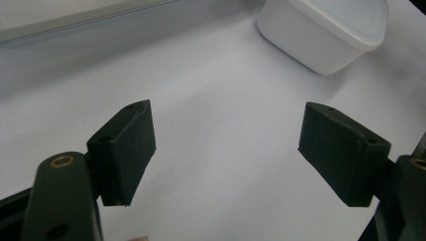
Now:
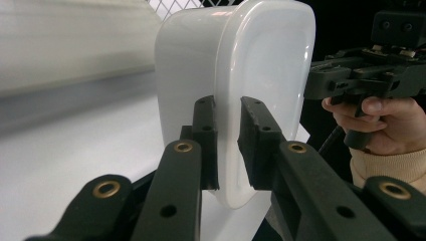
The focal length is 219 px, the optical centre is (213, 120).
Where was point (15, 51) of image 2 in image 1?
out of view
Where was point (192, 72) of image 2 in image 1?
out of view
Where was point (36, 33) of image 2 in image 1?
out of view
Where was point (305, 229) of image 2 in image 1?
on the gripper
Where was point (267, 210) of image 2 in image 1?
[415, 142]
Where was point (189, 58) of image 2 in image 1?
out of view
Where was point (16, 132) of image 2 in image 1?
[151, 43]
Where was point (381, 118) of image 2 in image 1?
out of view
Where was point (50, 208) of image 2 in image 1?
[191, 113]
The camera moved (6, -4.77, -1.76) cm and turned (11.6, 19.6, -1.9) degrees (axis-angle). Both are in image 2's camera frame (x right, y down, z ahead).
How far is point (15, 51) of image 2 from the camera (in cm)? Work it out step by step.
Same point in image 1: out of view, so can't triangulate
Depth: about 23.1 cm
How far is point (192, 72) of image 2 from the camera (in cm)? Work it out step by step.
Same point in image 1: out of view, so can't triangulate
Depth: about 13.8 cm
